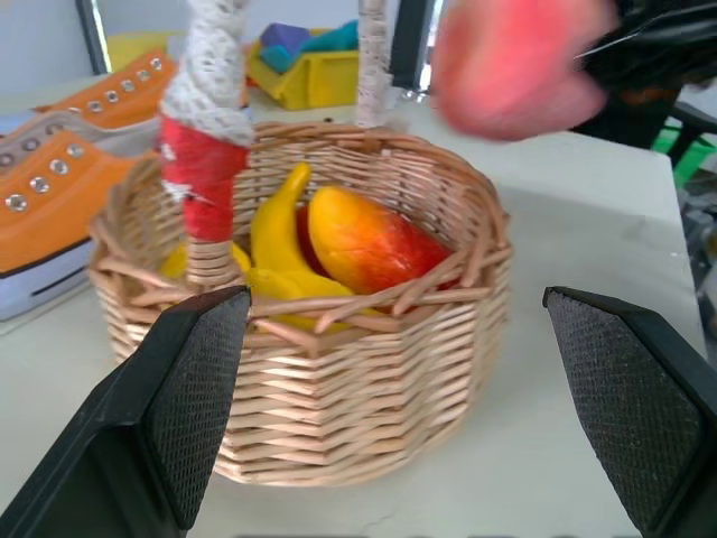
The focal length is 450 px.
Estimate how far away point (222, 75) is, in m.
0.106
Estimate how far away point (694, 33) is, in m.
0.141
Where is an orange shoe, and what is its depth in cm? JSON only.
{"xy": [53, 193], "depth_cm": 27.9}
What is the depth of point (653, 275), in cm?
37.6
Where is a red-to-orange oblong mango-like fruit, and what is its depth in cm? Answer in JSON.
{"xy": [370, 249], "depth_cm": 24.1}
